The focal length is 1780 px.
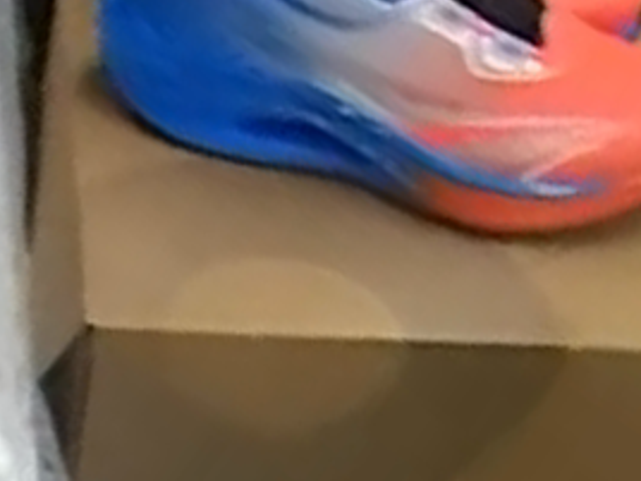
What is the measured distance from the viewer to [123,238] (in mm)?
670

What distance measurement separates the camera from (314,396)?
680 millimetres

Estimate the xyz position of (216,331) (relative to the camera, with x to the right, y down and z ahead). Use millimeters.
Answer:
(-38, 33, 648)

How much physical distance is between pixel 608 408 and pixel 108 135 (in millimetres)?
222

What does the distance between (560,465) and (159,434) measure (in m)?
0.16

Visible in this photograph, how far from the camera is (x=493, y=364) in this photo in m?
0.68

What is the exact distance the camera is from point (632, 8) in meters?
0.76

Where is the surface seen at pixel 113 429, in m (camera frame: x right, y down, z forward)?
(-0.077, 0.071, 0.663)

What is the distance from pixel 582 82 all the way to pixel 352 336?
140mm

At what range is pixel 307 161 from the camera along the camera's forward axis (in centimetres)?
71.5

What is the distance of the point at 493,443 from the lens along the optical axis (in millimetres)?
706

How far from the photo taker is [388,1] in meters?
0.68

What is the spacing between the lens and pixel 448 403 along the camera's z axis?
689 millimetres

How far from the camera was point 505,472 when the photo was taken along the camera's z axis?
71.9 centimetres

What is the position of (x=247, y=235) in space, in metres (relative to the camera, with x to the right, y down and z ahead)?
(-0.028, -0.002, 0.689)

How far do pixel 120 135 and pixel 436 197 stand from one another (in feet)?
0.42

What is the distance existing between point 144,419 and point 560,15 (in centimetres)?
23.3
